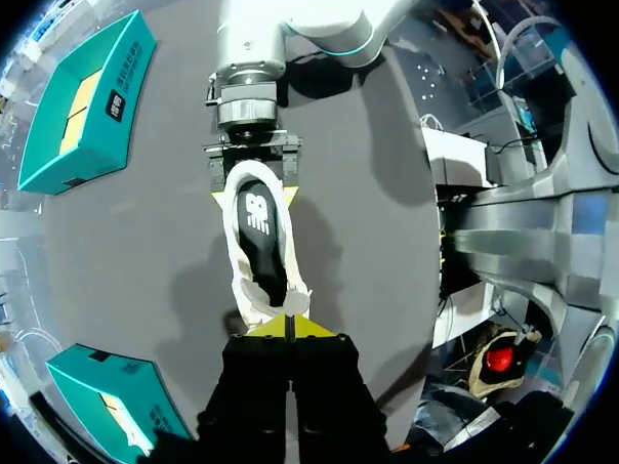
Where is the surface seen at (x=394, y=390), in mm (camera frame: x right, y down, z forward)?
(206, 375, 385)

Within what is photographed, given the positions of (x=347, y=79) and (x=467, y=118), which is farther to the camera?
(x=467, y=118)

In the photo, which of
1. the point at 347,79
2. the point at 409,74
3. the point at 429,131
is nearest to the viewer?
the point at 347,79

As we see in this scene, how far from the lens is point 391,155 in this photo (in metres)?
0.379

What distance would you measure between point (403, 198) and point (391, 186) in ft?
0.103

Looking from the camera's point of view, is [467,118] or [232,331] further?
[467,118]

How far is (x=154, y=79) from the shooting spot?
29.3 centimetres

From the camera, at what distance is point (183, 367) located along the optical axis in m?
0.310

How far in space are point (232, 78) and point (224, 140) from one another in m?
0.090

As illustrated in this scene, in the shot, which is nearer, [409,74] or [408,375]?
[408,375]

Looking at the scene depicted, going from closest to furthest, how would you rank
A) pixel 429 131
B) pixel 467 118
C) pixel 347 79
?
pixel 347 79 → pixel 429 131 → pixel 467 118

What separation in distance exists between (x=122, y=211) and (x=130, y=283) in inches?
5.36

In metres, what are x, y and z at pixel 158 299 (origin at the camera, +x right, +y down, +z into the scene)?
(-0.269, 0.121, 0.306)

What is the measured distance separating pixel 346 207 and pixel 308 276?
13.1cm

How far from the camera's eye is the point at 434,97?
1.303m

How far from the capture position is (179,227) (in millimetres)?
316

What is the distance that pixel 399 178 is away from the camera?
381 mm

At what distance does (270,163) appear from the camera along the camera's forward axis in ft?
1.119

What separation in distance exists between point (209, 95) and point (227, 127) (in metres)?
0.099

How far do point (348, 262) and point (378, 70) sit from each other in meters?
0.435

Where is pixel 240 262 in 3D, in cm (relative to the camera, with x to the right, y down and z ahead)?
(-8.5, 3.8, 25.6)

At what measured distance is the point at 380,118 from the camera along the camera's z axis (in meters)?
0.376

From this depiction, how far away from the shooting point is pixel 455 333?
0.668m
